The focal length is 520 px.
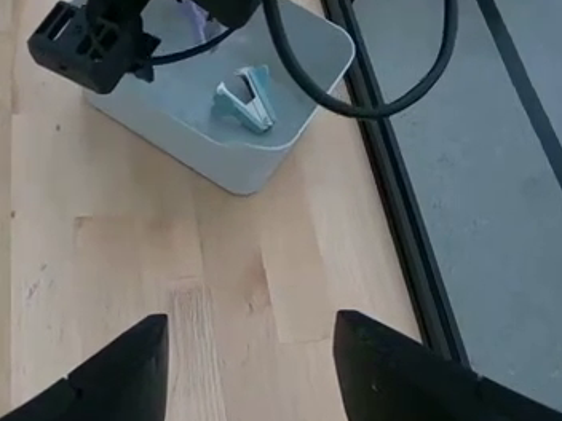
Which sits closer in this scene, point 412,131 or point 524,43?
point 412,131

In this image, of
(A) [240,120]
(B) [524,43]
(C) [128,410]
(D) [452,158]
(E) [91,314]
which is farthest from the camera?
(B) [524,43]

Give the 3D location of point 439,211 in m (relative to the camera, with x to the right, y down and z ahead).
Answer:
(0.436, 0.005, 1.539)

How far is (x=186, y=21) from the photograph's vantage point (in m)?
0.486

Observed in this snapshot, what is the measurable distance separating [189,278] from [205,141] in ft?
0.334

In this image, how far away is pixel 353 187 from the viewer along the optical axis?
457 mm

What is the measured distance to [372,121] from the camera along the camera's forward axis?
1.553ft

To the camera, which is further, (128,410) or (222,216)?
(222,216)

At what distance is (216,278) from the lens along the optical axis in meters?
0.386

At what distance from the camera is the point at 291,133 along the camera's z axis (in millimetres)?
459

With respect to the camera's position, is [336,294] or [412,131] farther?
[412,131]

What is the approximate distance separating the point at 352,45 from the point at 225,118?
11.7 centimetres

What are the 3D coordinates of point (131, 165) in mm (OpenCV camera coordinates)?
(-121, -37, 410)

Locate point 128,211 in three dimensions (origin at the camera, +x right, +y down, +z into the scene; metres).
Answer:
(-0.119, 0.000, 0.392)

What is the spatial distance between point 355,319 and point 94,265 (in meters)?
0.302

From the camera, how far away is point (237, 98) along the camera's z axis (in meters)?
0.435

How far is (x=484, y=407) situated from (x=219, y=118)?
40.4 centimetres

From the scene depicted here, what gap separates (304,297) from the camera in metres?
0.399

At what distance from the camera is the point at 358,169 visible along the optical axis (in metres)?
0.466

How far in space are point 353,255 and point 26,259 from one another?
0.252 metres

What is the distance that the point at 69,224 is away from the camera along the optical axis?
0.373m

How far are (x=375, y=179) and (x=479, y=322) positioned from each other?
1.083m

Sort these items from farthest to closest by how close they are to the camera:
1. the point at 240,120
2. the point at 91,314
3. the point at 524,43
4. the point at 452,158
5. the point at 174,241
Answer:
the point at 524,43, the point at 452,158, the point at 240,120, the point at 174,241, the point at 91,314
